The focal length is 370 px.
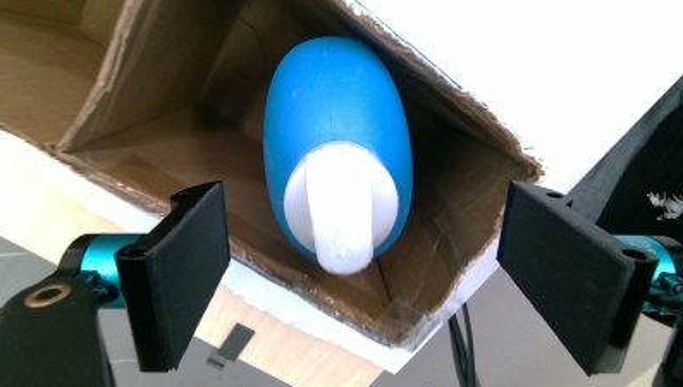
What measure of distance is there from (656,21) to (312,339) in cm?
38.6

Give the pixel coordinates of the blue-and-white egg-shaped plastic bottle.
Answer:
[338,152]

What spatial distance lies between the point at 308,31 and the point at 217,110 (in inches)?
3.51

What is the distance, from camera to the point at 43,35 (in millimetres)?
214

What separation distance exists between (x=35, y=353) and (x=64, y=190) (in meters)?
0.307

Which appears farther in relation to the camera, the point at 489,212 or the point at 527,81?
the point at 527,81

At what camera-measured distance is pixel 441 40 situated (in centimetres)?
27.6

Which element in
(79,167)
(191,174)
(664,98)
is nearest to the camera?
(79,167)

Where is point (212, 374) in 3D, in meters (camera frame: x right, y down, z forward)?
(-0.438, 0.614, 1.247)

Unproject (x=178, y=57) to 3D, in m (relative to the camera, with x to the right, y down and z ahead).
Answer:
(-0.080, -0.067, 0.181)

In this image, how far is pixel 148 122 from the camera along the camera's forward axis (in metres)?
0.189

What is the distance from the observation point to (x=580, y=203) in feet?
1.416

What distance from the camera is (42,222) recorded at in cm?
30.8

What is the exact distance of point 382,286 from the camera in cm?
19.5

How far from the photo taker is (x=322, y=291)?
0.526 ft

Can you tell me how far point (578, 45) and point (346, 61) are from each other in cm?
23.7

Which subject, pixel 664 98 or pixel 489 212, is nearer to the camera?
pixel 489 212

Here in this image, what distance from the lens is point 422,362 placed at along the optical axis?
1248 mm
